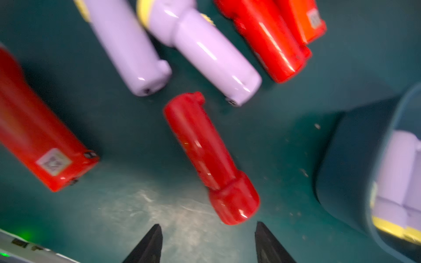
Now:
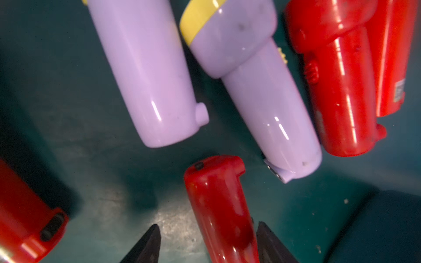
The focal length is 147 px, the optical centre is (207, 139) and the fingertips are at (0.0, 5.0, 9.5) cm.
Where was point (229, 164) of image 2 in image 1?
[189, 96]
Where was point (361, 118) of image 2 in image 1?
[283, 42]
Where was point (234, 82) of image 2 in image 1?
[178, 40]
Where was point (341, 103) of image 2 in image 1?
[263, 36]
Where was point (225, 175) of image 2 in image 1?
[188, 100]
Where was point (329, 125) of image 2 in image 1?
[265, 58]
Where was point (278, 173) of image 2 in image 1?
[232, 100]
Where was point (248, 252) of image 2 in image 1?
[223, 158]
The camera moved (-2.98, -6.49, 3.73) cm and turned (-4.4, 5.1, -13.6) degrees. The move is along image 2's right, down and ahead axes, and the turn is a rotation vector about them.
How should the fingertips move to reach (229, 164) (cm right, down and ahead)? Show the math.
Match in image 1: (189, 96)
Lens distortion: small
With the camera's turn undone = (189, 96) rotated by (4.4, -5.1, 13.6) degrees = (187, 78)
Shift in y = 78 - 164 = -86 px
Pixels from centre = 78 - 139 = -61 px
Depth = (focal length · move down - pixels from centre · move ahead) / shift = (147 · (-6.49) - (-61) · 3.73) / (-86) = (-954.03 - (-227.53)) / (-86) = -726.5 / (-86) = 8.4 cm
Right of the camera = (x - centre x) · depth / focal length = (229 - 207) · 8.4 / 147 = 1.3 cm
Down from the camera = (y - centre y) · depth / focal length = (164 - 139) · 8.4 / 147 = 1.4 cm
Offset = (right, down, depth) - fingertips = (1.3, 1.4, 8.4) - (0.0, 5.0, 9.5) = (1.3, -3.6, -1.1) cm
Is that point where the fingertips would close? no
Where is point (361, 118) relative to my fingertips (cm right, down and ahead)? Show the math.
Match in image 1: (283, 42)
Lens distortion: small
With the camera's turn undone = (283, 42) rotated by (4.4, -5.1, 13.6) degrees = (292, 50)
Shift in x = 292 - 361 = -69 px
Pixels from centre = 292 - 207 = 85 px
Depth = (focal length · move right - pixels from centre · move ahead) / shift = (147 · (-2.98) - 85 · 3.73) / (-69) = (-438.06 - 317.05) / (-69) = -755.11 / (-69) = 10.9 cm
Right of the camera = (x - centre x) · depth / focal length = (361 - 207) · 10.9 / 147 = 11.4 cm
Down from the camera = (y - centre y) · depth / focal length = (118 - 139) · 10.9 / 147 = -1.6 cm
Offset = (right, down, depth) - fingertips = (11.4, -1.6, 10.9) - (0.0, 5.0, 9.5) = (11.4, -6.6, 1.4) cm
Is that point where the fingertips would close? no
